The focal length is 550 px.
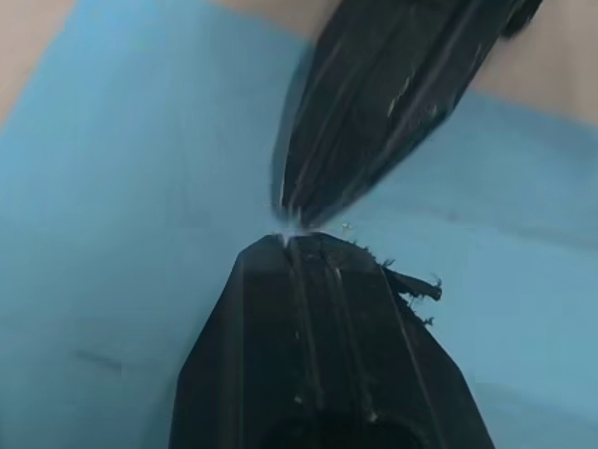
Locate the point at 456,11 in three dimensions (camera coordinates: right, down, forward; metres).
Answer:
(0.028, -0.038, 0.099)

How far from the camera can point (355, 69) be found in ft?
0.323

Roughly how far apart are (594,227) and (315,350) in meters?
0.082

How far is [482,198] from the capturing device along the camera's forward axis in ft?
0.376

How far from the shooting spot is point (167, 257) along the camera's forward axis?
0.096 metres

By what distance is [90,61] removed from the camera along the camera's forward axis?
0.370ft

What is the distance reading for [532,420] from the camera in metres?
0.093

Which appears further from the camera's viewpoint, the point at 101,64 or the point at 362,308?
the point at 101,64

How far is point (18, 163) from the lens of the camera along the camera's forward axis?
3.88 inches

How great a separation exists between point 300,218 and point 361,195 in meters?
0.012

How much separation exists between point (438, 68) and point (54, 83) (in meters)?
0.076

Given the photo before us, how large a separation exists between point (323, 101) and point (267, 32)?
37 mm

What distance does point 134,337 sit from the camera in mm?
89

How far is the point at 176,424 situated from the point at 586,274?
0.283 feet

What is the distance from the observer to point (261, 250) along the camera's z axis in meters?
0.080

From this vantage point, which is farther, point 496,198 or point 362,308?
point 496,198

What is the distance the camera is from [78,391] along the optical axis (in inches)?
3.28

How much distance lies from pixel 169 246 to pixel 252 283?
0.032m

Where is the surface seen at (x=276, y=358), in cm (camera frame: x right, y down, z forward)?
(-0.3, 1.5, 6.2)

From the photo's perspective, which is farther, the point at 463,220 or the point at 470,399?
the point at 463,220

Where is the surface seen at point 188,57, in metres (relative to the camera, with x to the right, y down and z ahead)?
(-0.025, -0.037, 0.118)
